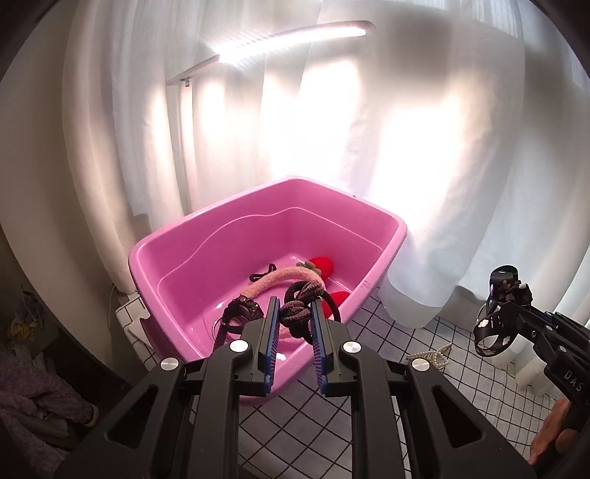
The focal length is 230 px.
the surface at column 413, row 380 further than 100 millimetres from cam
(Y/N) N
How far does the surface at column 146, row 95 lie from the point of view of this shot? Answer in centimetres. The depth is 26.5 centimetres.
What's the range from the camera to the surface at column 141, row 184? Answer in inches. Maybe 14.7 inches.
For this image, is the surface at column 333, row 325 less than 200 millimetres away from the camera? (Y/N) Y
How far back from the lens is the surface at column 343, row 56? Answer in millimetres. Depth: 256 millimetres.
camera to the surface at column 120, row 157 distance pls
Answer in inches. I'd estimate 12.9 inches.
